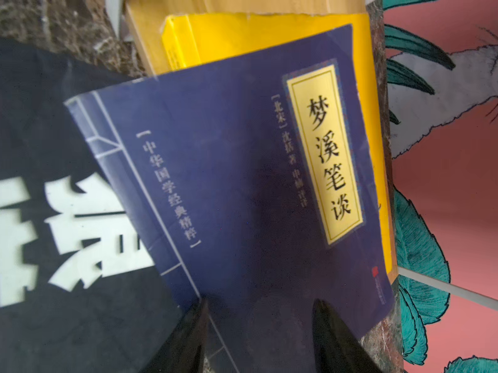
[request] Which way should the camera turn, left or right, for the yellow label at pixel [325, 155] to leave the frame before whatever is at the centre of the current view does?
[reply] Left.
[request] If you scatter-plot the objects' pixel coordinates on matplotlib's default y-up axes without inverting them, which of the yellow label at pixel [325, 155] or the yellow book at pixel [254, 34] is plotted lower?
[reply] The yellow book.
